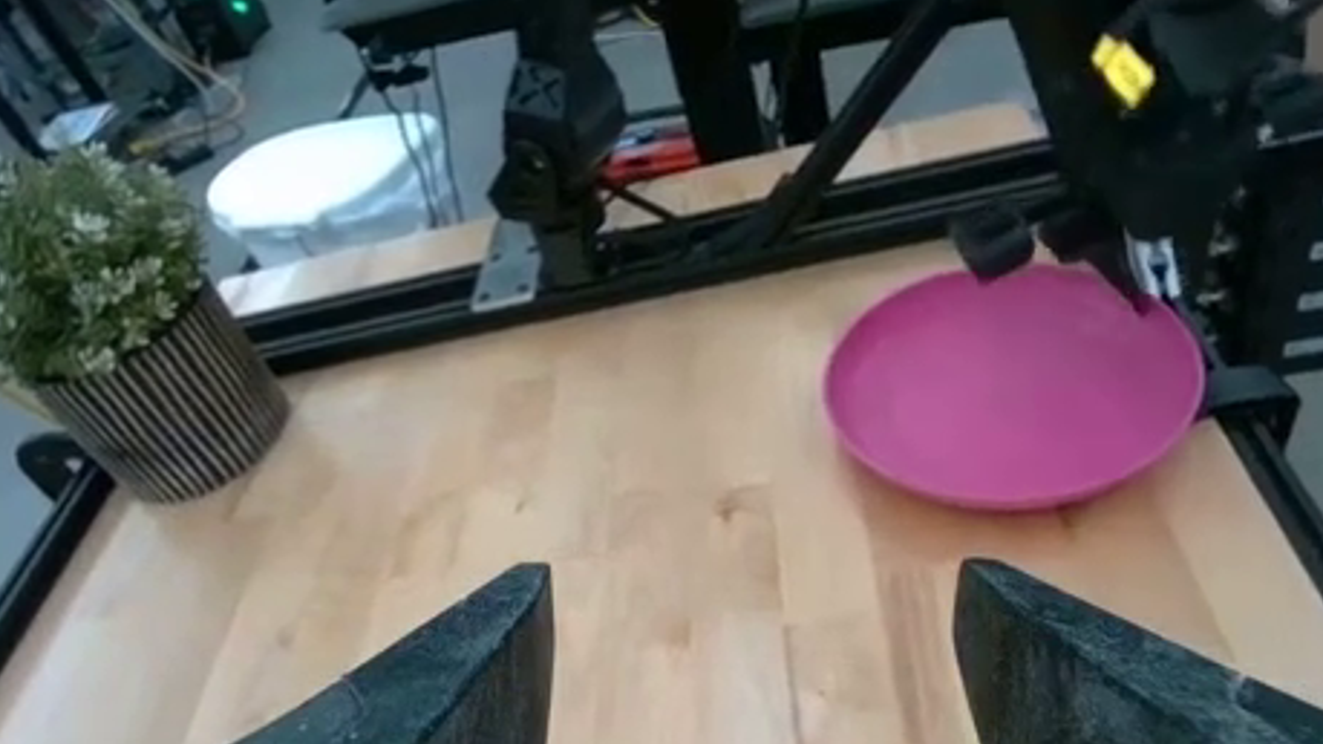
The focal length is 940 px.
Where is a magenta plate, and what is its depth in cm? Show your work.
Pixel: (1013, 390)
Endpoints: (825, 387), (1203, 387)
Size in pixels = 1203 − 825 = 378 px
Real size ≈ 19.9 cm
Depth = focal length × real size ÷ size in pixels = 940 × 19.9 ÷ 378 = 49.5 cm
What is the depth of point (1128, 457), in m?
0.47
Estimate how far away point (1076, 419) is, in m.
0.51
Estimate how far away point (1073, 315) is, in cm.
56.5
